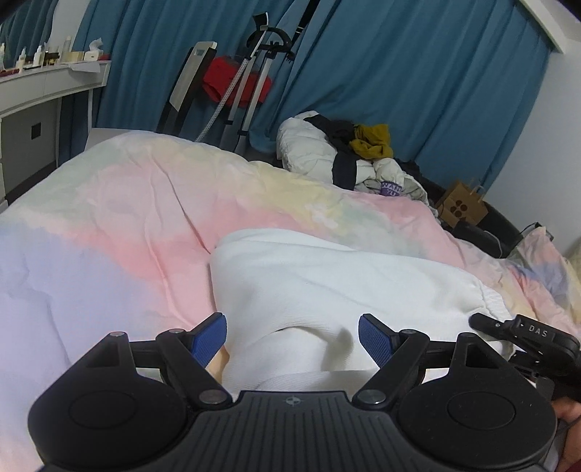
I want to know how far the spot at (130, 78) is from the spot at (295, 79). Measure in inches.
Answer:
42.5in
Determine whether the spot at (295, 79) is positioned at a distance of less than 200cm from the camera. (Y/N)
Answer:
Y
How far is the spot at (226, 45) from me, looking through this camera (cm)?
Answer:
118.8cm
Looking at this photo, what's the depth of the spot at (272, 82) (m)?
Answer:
1.335m
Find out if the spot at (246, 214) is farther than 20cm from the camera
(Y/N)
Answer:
Y
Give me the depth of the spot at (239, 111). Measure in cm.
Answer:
138.3cm
